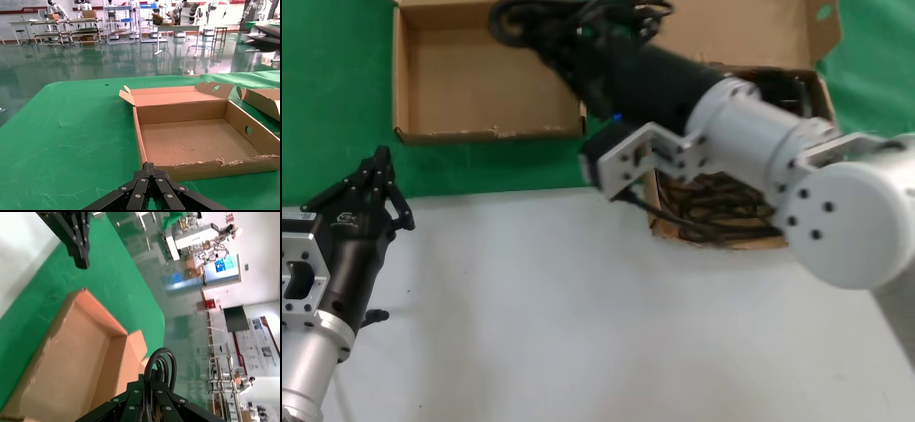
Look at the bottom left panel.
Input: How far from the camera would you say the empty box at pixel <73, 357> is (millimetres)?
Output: 371
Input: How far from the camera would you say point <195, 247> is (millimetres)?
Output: 4749
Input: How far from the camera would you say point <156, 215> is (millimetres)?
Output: 3330
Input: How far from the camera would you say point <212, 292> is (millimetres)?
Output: 5722
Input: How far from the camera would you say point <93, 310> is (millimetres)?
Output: 417
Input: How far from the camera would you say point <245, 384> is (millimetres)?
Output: 4223
